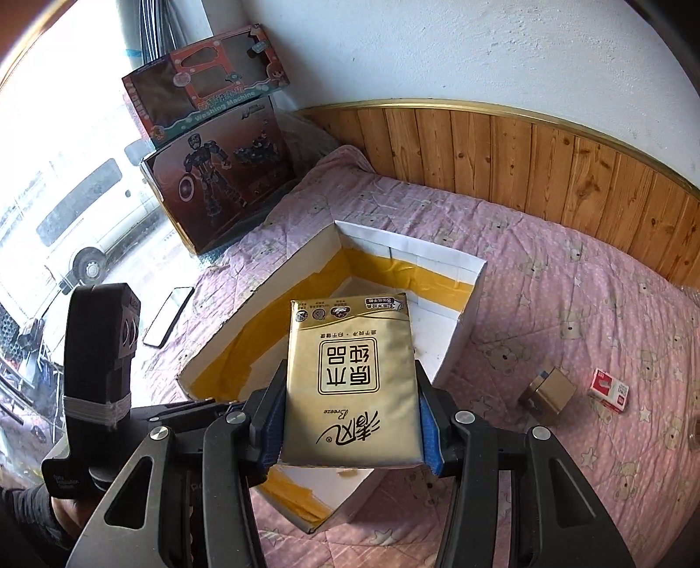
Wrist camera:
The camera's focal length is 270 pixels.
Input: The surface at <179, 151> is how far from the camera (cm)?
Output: 52.2 centimetres
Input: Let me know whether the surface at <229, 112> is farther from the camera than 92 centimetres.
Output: no
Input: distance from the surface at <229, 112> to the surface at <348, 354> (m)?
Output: 0.808 metres
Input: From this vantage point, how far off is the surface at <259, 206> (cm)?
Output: 78.9 centimetres
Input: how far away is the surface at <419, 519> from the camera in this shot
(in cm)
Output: 20.5 centimetres
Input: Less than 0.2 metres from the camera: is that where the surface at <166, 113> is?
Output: no
